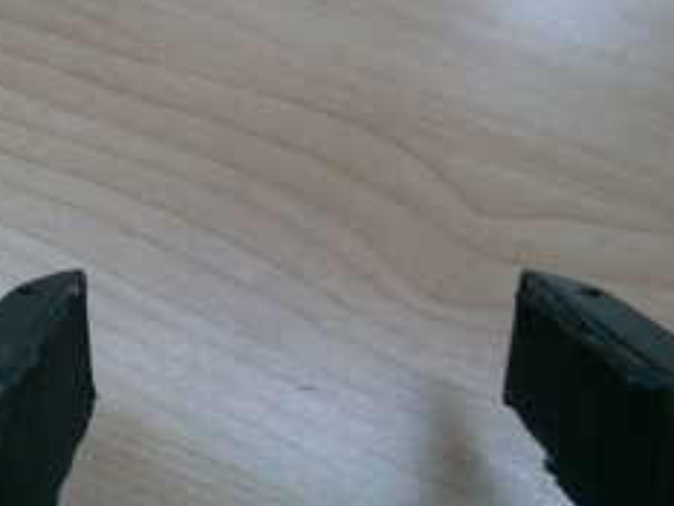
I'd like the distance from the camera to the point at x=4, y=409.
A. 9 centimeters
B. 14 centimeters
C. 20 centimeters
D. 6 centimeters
D.
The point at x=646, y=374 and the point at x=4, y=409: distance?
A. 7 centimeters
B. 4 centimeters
A.
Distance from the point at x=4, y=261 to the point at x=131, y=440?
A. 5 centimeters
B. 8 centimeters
A.
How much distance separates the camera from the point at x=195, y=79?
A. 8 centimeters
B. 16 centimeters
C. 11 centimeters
B.
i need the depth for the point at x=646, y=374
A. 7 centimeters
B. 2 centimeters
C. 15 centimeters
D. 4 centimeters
A.
